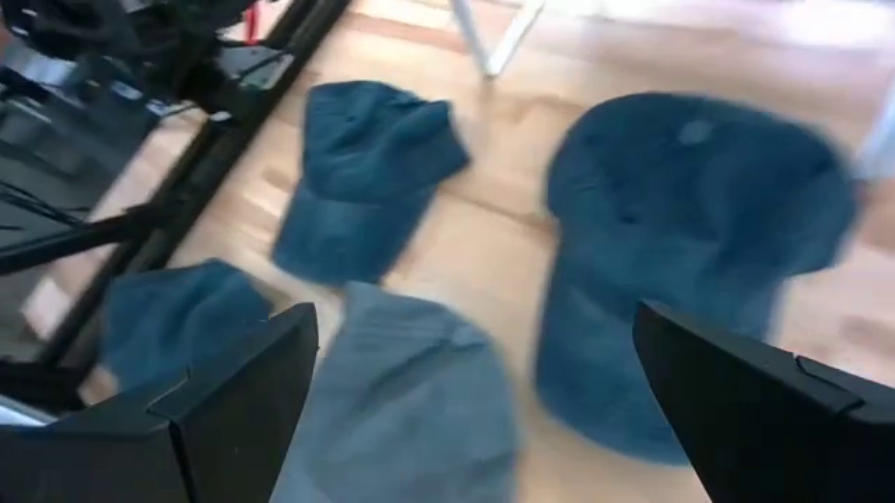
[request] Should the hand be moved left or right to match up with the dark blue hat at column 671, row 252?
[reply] Looks like right.
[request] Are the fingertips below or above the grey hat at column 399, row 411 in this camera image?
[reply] In the camera image, the fingertips are above the grey hat at column 399, row 411.
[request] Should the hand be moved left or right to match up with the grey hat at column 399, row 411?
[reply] Left for the grey hat at column 399, row 411.
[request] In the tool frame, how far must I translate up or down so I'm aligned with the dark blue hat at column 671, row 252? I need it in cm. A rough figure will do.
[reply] Move the gripper 5 cm down.
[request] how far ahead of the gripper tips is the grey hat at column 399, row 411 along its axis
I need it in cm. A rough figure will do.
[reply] Close to 15 cm.
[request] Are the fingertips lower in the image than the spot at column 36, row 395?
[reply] No.
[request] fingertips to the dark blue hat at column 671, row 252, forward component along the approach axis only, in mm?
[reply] Something like 182 mm.
